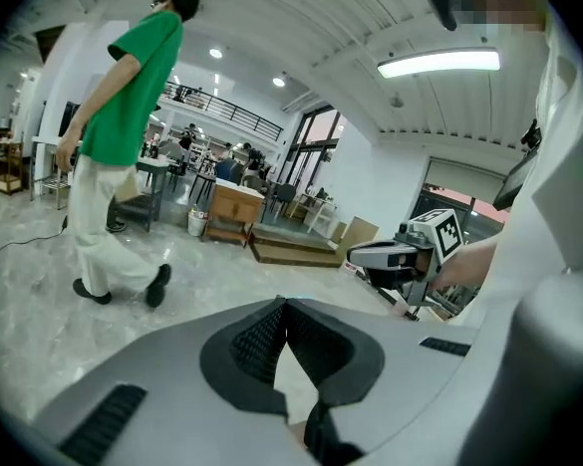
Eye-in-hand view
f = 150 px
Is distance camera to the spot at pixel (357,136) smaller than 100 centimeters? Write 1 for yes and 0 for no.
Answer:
0
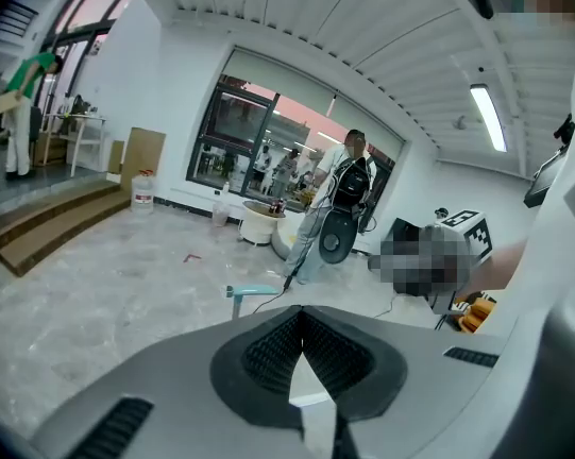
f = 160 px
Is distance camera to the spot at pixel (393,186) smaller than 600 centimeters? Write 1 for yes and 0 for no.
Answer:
1
